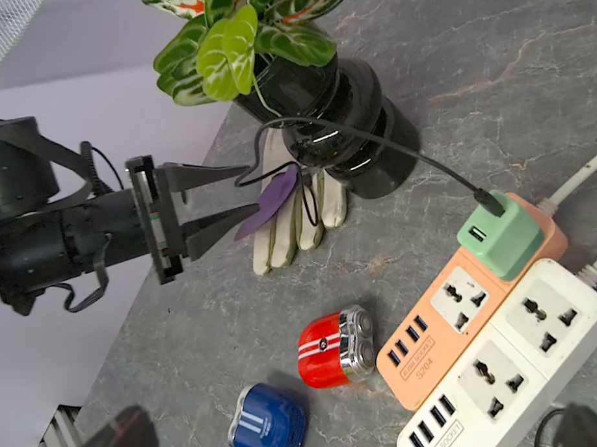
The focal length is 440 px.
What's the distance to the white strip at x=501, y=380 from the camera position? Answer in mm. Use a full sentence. The white strip at x=501, y=380 is at a depth of 274 millimetres.
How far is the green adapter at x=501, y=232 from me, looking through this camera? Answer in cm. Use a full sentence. The green adapter at x=501, y=232 appears at a camera distance of 26 centimetres.
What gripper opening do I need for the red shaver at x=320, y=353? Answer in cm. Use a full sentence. Edge to edge, the red shaver at x=320, y=353 spans 7 centimetres.
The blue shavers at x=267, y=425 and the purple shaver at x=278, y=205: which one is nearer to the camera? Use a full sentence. Between the purple shaver at x=278, y=205 and the blue shavers at x=267, y=425, the nearer to the camera turns out to be the blue shavers.
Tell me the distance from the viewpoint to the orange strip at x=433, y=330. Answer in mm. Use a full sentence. The distance between the lens and the orange strip at x=433, y=330 is 313 millimetres.
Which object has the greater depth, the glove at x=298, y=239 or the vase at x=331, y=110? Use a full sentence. For the glove at x=298, y=239 versus the vase at x=331, y=110, the deeper object is the glove.
